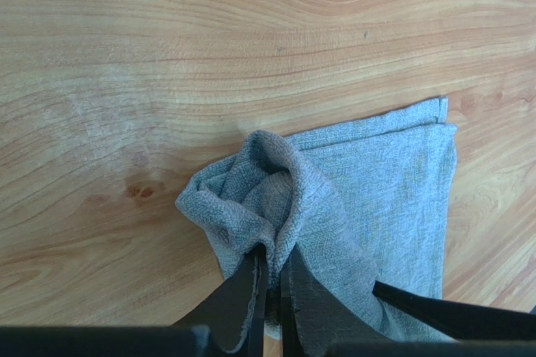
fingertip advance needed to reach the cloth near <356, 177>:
6 cm
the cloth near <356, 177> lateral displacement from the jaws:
right 4 cm
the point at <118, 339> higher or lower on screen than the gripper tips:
lower
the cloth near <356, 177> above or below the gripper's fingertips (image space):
above
